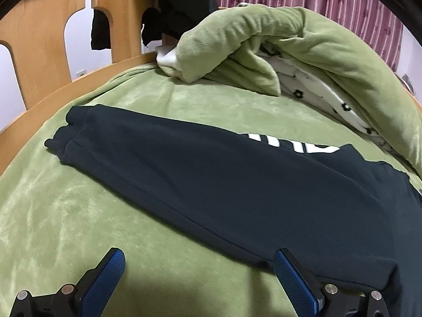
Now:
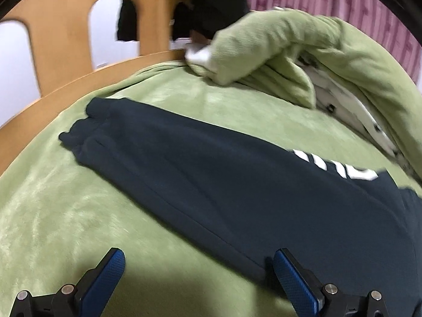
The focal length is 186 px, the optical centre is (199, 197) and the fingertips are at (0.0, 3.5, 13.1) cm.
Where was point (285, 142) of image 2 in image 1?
[243, 129]
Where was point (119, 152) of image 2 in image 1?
[95, 151]
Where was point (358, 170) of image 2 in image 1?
[319, 147]
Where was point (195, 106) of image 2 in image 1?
[161, 104]
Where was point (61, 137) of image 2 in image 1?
[46, 144]
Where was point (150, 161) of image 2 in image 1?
[119, 155]
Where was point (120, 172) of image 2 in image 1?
[95, 166]
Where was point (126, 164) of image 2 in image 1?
[100, 159]
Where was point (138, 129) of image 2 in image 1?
[110, 130]
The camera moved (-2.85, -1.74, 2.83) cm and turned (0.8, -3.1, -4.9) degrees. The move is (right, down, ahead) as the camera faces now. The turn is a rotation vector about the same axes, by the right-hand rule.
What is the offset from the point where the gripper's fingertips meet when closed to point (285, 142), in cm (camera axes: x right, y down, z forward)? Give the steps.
Same point in image 1: (243, 129)
Lens distortion: too large to triangulate
Estimated depth ~ 21.8 cm
Right of the camera ~ 11.2 cm
Down from the camera ~ -7.2 cm
Offset = (right, down, depth) - fingertips = (11.2, -7.2, 21.8) - (0.0, 3.5, 13.1) = (11.2, -10.7, 8.7) cm
Between the fingers? no
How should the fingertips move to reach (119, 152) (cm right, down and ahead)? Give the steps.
Same point in image 1: (95, 151)
Lens distortion: too large to triangulate
Estimated depth ~ 16.7 cm
Right of the camera ~ -7.9 cm
Down from the camera ~ -4.4 cm
Offset = (right, down, depth) - fingertips = (-7.9, -4.4, 16.7) - (0.0, 3.5, 13.1) = (-7.9, -7.9, 3.6) cm
Between the fingers? no
